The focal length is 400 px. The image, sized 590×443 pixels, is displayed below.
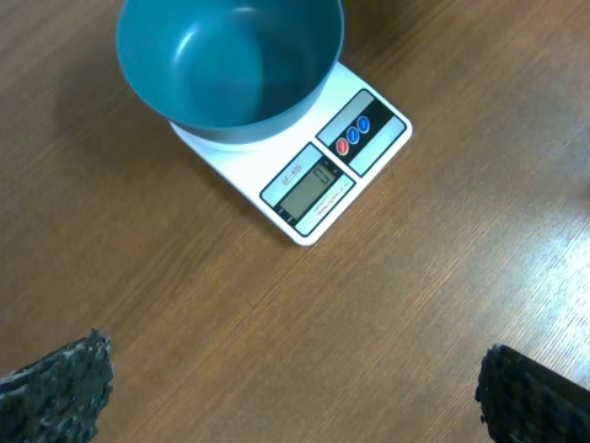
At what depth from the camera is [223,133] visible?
28.0cm

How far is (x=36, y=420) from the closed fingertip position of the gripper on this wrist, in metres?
0.053

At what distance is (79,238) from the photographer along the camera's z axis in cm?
36.3

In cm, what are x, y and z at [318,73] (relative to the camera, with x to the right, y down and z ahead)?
(2.0, -12.4, 33.5)

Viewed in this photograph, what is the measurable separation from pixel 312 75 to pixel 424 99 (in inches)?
4.63

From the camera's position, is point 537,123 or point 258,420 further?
point 537,123

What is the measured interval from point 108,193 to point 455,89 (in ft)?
1.141

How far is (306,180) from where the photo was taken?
349 mm

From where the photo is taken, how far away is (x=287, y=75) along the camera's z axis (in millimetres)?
355

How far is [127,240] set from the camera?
0.361 meters

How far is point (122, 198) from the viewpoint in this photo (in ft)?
1.220

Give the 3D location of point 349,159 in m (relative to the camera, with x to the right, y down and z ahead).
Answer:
(0.049, -0.055, 0.355)

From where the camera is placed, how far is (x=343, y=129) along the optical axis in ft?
1.177

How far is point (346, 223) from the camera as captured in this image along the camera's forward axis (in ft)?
1.175

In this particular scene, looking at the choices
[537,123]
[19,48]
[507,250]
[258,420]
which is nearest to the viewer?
[258,420]

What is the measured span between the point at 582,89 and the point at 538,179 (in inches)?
4.33

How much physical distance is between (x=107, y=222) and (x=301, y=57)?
23.1cm

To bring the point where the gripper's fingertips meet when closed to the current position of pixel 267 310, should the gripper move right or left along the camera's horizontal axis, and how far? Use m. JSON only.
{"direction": "left", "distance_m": 0.024}

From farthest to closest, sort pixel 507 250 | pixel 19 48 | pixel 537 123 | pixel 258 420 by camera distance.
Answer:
1. pixel 19 48
2. pixel 537 123
3. pixel 507 250
4. pixel 258 420

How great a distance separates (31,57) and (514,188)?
49.9 cm

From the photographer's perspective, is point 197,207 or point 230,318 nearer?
point 230,318

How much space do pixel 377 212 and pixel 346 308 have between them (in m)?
0.090

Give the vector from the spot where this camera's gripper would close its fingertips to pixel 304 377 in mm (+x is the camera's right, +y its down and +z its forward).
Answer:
(7, 94, 231)

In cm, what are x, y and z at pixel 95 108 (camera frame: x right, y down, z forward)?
(-19.8, -11.2, 39.7)

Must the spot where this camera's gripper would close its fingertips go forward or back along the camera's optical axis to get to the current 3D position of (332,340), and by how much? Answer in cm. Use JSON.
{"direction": "forward", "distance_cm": 23.8}

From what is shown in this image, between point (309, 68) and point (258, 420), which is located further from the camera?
point (309, 68)

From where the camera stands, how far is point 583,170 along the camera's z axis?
36.3 centimetres
